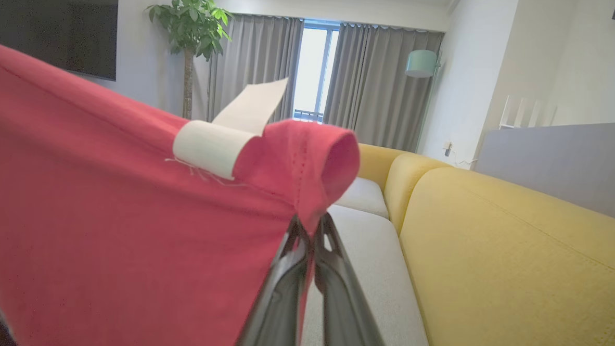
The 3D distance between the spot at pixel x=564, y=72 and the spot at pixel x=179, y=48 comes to three hundred thirty-eight centimetres.
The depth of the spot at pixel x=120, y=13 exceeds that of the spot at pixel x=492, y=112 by one hundred six centimetres.
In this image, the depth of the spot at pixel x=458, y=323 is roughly forty-six centimetres.
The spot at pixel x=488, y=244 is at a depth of forty-seven centimetres.
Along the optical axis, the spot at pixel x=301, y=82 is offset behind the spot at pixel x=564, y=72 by two hundred forty-two centimetres.
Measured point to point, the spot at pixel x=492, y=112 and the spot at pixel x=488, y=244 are one hundred seventeen centimetres apart.
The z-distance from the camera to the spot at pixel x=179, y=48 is three hundred five centimetres.
